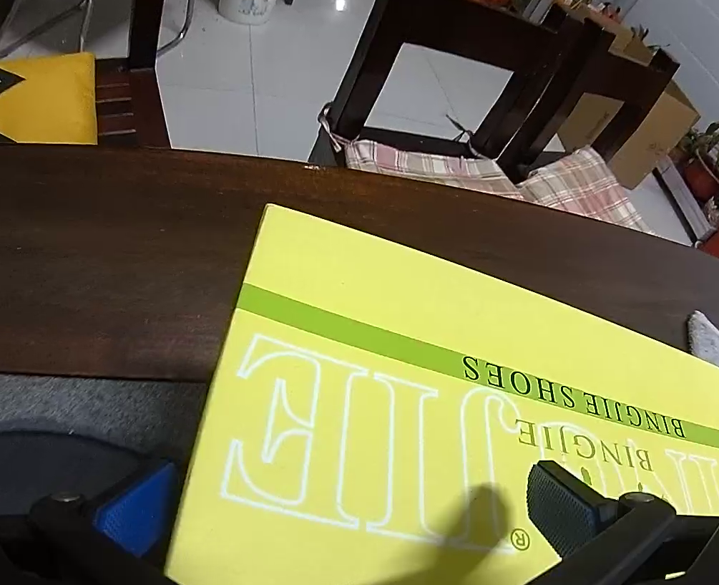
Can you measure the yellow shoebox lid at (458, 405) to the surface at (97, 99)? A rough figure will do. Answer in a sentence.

The surface at (97, 99) lies at a distance from the yellow shoebox lid at (458, 405) of about 93 cm.

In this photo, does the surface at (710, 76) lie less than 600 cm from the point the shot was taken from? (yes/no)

Yes.

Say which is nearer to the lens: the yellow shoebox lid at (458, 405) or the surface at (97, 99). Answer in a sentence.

Of the yellow shoebox lid at (458, 405) and the surface at (97, 99), nearest the camera position is the yellow shoebox lid at (458, 405).

